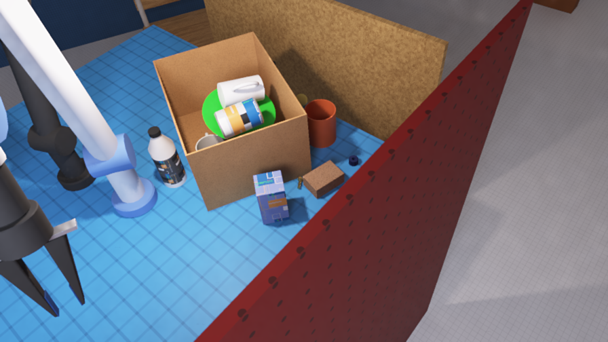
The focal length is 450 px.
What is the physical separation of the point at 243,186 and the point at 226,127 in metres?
0.164

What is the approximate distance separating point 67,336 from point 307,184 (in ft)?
2.155

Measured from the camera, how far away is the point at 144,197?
1.195 meters

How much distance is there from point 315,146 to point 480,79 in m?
0.613

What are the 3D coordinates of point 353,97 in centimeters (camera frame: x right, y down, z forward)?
(18.6, -27.8, 171.2)

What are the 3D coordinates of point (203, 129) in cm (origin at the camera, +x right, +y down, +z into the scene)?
(-30.8, -12.8, 139.4)

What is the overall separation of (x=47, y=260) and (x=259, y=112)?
2.117 feet

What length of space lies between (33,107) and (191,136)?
425 millimetres

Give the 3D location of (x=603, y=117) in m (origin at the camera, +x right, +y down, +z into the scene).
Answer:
(1.625, -0.289, 2.458)

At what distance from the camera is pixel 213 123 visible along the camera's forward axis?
120.2 cm

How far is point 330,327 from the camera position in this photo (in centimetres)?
76.1

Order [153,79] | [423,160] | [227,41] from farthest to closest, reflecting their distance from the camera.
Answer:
1. [153,79]
2. [227,41]
3. [423,160]

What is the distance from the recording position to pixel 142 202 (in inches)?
46.64

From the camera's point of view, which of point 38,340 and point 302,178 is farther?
point 302,178

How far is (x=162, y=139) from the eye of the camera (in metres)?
1.146

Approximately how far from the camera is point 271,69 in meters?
1.259

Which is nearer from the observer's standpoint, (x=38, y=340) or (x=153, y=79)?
(x=38, y=340)

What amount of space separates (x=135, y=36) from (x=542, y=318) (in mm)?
1941

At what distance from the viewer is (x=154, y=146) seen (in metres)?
1.145

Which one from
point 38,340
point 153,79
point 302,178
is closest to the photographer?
point 38,340

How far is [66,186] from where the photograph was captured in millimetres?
1255

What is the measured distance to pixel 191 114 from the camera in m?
1.443

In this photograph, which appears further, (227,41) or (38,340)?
(227,41)
